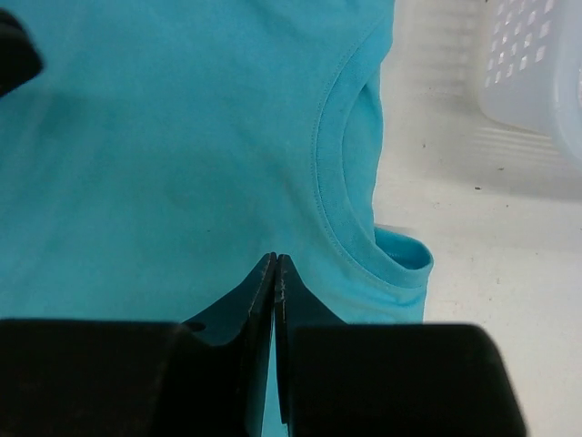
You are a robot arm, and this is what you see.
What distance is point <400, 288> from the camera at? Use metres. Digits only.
0.220
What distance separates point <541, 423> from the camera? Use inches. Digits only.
11.6
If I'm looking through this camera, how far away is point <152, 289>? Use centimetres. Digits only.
22.5
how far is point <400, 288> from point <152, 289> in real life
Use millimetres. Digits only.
156
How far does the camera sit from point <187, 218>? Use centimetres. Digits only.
22.0
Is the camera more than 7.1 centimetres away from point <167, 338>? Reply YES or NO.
NO.
